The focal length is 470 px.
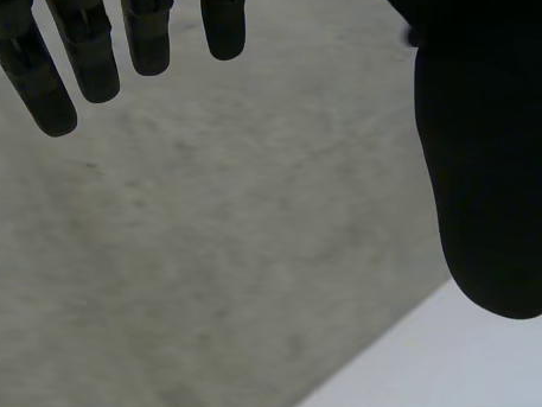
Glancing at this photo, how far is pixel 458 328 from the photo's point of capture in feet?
2.019

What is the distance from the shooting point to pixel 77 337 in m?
0.538

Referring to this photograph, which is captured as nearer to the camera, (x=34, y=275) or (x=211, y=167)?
(x=34, y=275)

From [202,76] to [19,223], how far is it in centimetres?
33.7

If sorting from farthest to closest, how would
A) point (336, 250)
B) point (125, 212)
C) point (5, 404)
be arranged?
point (336, 250) > point (125, 212) > point (5, 404)

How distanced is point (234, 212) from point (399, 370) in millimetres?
306

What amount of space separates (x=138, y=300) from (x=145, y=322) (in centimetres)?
2.9

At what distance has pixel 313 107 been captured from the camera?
790 mm

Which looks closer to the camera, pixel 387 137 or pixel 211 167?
pixel 211 167

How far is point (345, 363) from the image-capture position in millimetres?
693

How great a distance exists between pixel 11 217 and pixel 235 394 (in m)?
0.364

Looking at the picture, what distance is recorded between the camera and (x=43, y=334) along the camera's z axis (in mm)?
522

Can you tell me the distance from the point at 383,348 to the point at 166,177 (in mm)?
401

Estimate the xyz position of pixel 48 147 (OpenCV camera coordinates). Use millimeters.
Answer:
(-284, -71, 580)

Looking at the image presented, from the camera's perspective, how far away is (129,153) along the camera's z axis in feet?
2.056

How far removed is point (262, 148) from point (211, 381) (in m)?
0.349

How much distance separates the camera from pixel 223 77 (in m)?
0.726

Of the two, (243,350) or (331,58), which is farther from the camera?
(331,58)

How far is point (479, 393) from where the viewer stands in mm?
450

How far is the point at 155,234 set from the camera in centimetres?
61.5

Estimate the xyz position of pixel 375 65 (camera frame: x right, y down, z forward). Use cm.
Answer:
(18.8, -24.9, 87.8)

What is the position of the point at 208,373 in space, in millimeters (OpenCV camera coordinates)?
(-83, 225, 598)

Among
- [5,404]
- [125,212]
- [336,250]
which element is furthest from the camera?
[336,250]
